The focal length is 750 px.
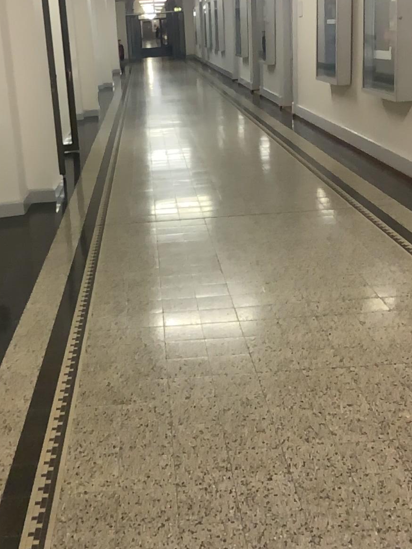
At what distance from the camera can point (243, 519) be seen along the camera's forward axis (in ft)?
8.13

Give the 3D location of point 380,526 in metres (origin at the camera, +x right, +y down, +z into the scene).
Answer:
(0.53, 0.76, 2.44)

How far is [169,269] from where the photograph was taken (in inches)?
191

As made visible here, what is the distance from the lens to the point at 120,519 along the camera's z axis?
248cm

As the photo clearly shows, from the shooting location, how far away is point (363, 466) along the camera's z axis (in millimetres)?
2731

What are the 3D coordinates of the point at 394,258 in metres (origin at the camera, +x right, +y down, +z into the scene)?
(1.19, -0.11, 4.84)

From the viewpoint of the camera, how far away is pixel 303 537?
7.87ft

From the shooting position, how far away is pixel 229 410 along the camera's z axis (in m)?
3.13

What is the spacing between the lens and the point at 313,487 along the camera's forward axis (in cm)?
263

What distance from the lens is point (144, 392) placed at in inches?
130

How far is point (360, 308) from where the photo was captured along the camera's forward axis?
4110 millimetres

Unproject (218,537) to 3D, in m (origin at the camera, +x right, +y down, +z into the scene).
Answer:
(0.04, 0.80, 2.40)
